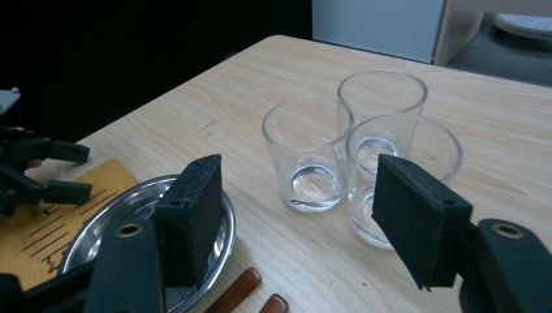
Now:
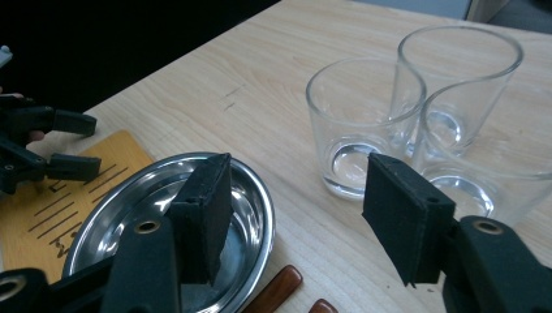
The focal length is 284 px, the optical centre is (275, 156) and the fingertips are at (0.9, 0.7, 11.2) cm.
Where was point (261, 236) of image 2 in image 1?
[223, 241]
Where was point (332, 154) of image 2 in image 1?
[291, 175]
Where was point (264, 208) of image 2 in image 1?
[228, 217]
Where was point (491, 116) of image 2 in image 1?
[419, 141]
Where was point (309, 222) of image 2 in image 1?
[270, 232]
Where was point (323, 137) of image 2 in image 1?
[282, 161]
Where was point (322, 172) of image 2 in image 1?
[283, 191]
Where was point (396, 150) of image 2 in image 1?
[342, 170]
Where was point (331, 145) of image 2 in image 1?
[289, 168]
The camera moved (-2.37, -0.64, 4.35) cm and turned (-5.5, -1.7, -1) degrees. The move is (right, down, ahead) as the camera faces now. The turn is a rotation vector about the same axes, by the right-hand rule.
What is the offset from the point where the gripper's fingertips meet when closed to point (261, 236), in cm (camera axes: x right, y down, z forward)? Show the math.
In image 1: (223, 241)
Lens distortion: small
Corrected for the turn = (223, 241) rotated by (5.5, 1.7, 1) degrees = (232, 211)
Parallax in x = 232 - 261 = -29 px
Pixels from centre = 232 - 275 = -43 px
Depth = (focal length * move right - pixels from centre * move ahead) / parallax = (284 * (-2.37) - (-43) * 4.35) / (-29) = (-673.08 - (-187.05)) / (-29) = -486.03 / (-29) = 16.8 cm
Right of the camera = (x - centre x) * depth / focal length = (261 - 275) * 16.8 / 284 = -0.8 cm
Down from the camera = (y - centre y) * depth / focal length = (236 - 156) * 16.8 / 284 = 4.7 cm
Offset = (right, down, depth) - fingertips = (-0.8, 4.7, 16.8) - (0.9, 0.7, 11.2) = (-1.7, 4.0, 5.6) cm
Is that point where the fingertips would close? no
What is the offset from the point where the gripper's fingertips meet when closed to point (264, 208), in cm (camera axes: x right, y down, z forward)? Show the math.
In image 1: (228, 217)
Lens distortion: small
Corrected for the turn = (228, 217) rotated by (5.5, 1.7, 1) degrees = (236, 188)
Parallax in x = 236 - 264 = -28 px
Pixels from centre = 236 - 275 = -39 px
Depth = (focal length * move right - pixels from centre * move ahead) / parallax = (284 * (-2.37) - (-39) * 4.35) / (-28) = (-673.08 - (-169.65)) / (-28) = -503.43 / (-28) = 18.0 cm
Right of the camera = (x - centre x) * depth / focal length = (264 - 275) * 18.0 / 284 = -0.7 cm
Down from the camera = (y - centre y) * depth / focal length = (208 - 156) * 18.0 / 284 = 3.3 cm
Offset = (right, down, depth) - fingertips = (-0.7, 3.3, 18.0) - (0.9, 0.7, 11.2) = (-1.6, 2.6, 6.8) cm
Is that point where the fingertips would close? no
